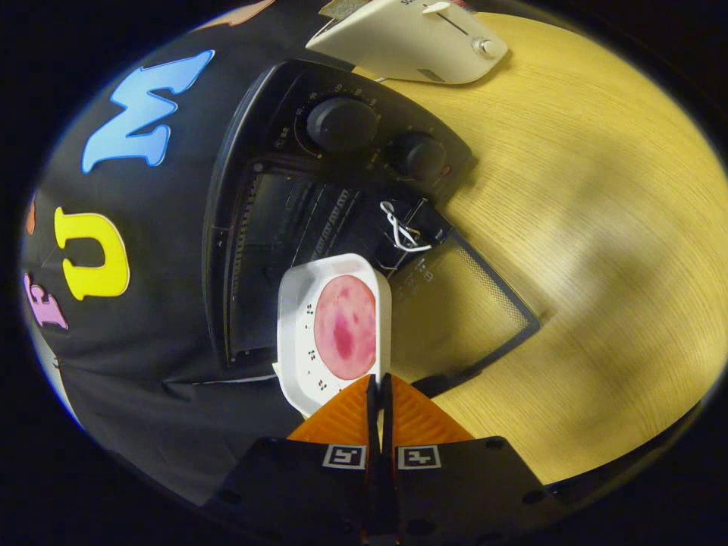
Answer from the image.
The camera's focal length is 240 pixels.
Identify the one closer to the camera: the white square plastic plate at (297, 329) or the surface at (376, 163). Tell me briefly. the surface at (376, 163)
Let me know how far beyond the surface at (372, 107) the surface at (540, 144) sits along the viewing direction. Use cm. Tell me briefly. 2.4 cm, approximately.
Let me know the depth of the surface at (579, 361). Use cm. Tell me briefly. About 10.7 cm.
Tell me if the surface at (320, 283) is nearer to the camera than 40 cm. Yes
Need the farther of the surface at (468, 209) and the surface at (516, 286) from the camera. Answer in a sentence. That's the surface at (468, 209).
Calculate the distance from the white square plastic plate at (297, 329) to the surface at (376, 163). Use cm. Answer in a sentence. That's roughly 19.3 cm.
